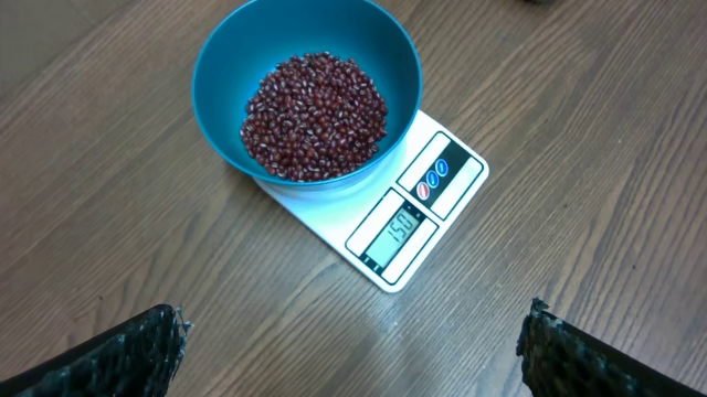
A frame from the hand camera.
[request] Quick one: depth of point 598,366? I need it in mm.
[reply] 68
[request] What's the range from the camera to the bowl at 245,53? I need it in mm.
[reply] 300
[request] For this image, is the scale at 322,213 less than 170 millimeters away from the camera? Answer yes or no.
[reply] No
